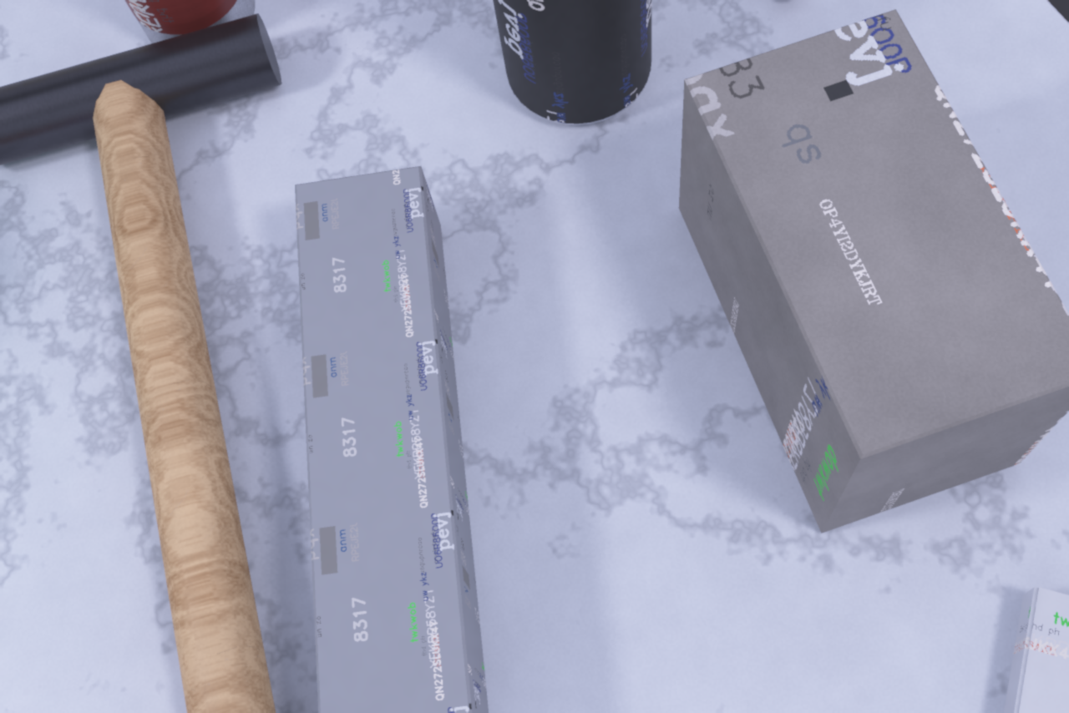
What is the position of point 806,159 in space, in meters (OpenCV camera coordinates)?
(0.075, -0.054, 0.336)

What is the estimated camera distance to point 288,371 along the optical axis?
0.410m

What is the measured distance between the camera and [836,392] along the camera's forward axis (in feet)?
1.015

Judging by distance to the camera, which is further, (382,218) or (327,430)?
(382,218)

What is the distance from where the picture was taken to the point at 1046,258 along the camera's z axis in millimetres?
401

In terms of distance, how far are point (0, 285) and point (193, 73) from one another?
0.336 feet

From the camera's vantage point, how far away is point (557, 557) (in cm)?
37.8

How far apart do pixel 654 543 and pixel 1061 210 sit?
0.586ft

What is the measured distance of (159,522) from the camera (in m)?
0.372

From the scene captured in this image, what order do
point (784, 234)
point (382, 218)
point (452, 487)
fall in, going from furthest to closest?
point (382, 218) → point (452, 487) → point (784, 234)

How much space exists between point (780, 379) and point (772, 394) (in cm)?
1.7

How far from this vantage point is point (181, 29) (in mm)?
447

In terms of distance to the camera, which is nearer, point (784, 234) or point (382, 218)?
point (784, 234)

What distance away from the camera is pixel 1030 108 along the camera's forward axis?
42.3 cm

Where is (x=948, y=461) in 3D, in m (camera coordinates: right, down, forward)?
(0.115, 0.029, 0.338)

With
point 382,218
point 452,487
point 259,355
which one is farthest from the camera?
point 259,355

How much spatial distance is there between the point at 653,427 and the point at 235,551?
13.6cm

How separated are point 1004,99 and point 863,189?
129 mm

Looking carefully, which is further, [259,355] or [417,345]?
[259,355]

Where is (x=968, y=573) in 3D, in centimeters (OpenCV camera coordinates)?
(13.0, 6.5, 36.5)

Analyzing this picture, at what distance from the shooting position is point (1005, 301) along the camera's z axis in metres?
0.315

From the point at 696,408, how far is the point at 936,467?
0.265 ft

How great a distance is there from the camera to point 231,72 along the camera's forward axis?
1.426 ft
